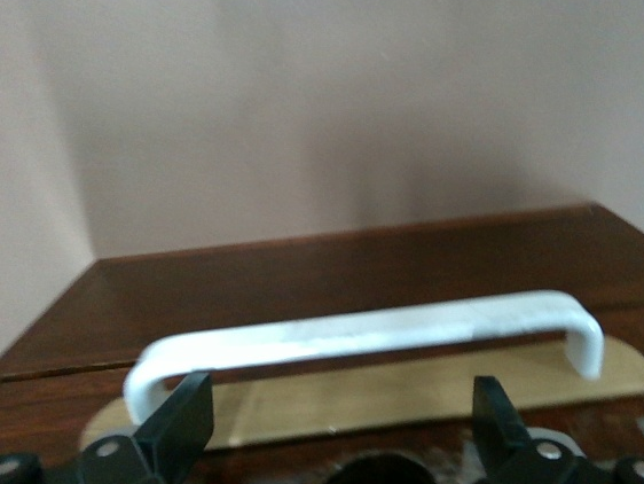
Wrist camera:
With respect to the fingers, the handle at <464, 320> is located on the right.
